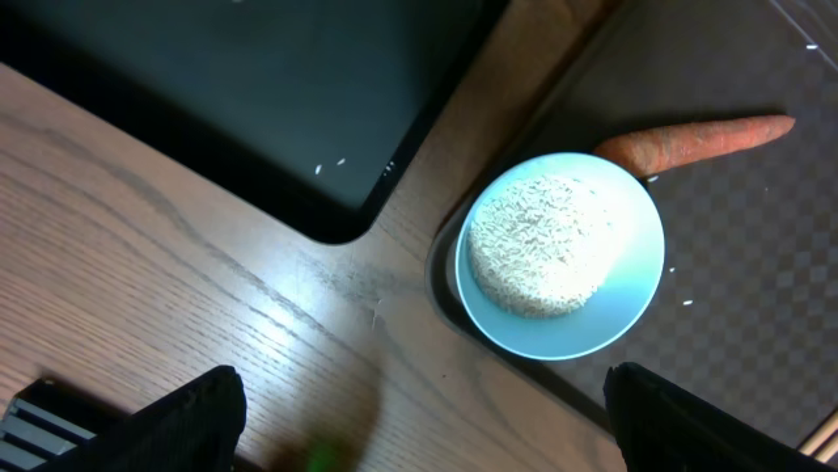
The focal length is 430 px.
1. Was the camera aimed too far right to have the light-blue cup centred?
No.
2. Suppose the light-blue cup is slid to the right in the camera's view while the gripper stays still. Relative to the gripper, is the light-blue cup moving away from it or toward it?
Away from it.
